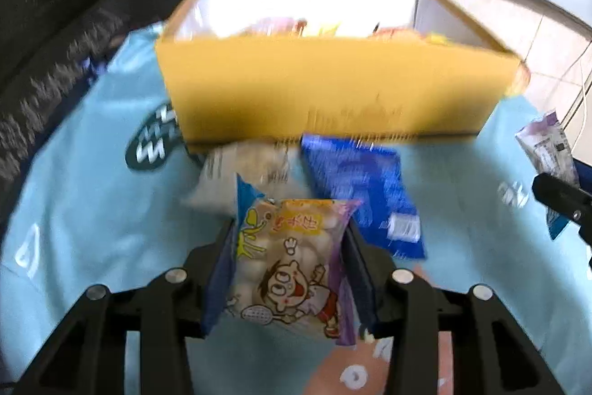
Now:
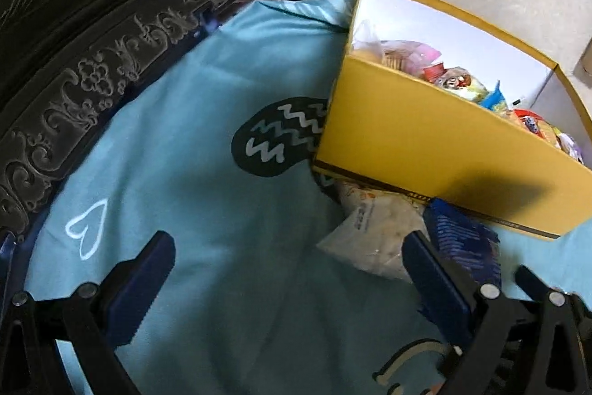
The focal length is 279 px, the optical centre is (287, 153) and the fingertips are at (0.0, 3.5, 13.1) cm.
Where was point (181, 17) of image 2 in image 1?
[67, 68]
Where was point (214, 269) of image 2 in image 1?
[128, 254]
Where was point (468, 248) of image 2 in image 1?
[348, 168]
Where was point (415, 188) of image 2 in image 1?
[278, 132]
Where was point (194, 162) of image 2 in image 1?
[100, 179]
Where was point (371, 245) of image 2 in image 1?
[228, 188]
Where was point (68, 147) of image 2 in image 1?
[3, 194]
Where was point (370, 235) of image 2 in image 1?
[224, 180]
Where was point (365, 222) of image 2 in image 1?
[216, 171]
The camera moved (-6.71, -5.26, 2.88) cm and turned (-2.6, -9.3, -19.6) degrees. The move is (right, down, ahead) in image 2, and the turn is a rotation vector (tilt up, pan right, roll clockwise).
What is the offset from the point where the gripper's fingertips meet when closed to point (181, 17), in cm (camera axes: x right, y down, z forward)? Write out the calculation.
Same point in image 1: (67, 68)
Lens distortion: too large to triangulate
Estimated depth ≈ 26.9 cm
Right of the camera ≈ -11.8 cm
Down from the camera ≈ -15.3 cm
From the fingertips = (right, down, depth) - fingertips = (-11.8, -15.3, 26.9) - (0.0, 3.5, 13.1) = (-11.8, -18.8, 13.8) cm
Would closing now pinch that exact spot? no
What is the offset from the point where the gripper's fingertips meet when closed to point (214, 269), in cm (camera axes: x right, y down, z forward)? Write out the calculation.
Same point in image 1: (128, 254)
Lens distortion: large, but it has little effect on this depth
With the camera's turn undone = (128, 254) rotated by (2.6, 9.3, 19.6) degrees = (164, 186)
Shift in y = 186 - 269 = -83 px
Pixels from centre = 186 - 153 = 33 px
Depth = (focal length × move down - pixels from centre × move ahead) / shift = (279 × (-5.26) - 33 × 2.88) / (-83) = (-1467.54 - 95.04) / (-83) = -1562.58 / (-83) = 18.8 cm
Right of the camera ≈ -5.3 cm
Down from the camera ≈ 8.5 cm
From the fingertips = (right, down, depth) - fingertips = (-5.3, 8.5, 18.8) - (0.0, 3.5, 13.1) = (-5.3, 5.0, 5.7) cm
Would closing now pinch that exact spot? no
